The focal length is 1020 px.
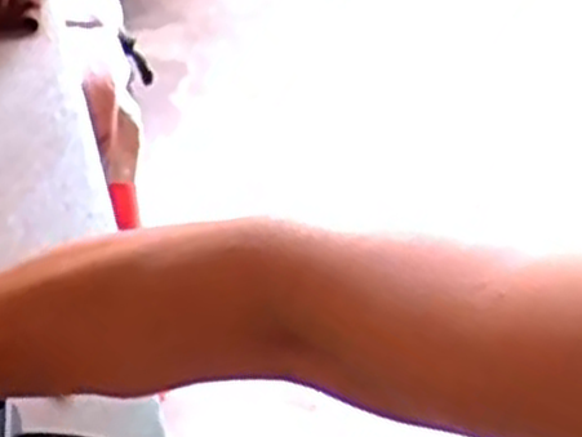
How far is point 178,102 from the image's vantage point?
1.66 m

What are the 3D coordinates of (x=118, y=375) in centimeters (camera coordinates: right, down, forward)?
(-6.6, 6.0, 38.5)

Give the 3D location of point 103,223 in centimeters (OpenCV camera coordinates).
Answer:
(-12.6, 0.3, 67.7)

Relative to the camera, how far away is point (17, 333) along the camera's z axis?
379mm

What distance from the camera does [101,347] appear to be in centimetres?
37.8

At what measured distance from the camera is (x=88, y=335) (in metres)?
0.38

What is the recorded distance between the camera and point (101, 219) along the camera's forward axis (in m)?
0.68

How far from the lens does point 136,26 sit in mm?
1721

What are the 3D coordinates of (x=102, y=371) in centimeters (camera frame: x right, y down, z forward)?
(-7.2, 5.9, 38.5)

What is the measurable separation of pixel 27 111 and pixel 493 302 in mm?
529

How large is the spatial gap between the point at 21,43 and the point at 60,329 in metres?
0.48

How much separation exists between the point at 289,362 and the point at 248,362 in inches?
0.63

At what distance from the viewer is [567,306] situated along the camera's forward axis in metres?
0.28

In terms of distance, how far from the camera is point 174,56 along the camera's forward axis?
172.9 cm

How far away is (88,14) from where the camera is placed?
1051 millimetres

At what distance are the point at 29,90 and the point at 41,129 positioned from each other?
2.00 inches
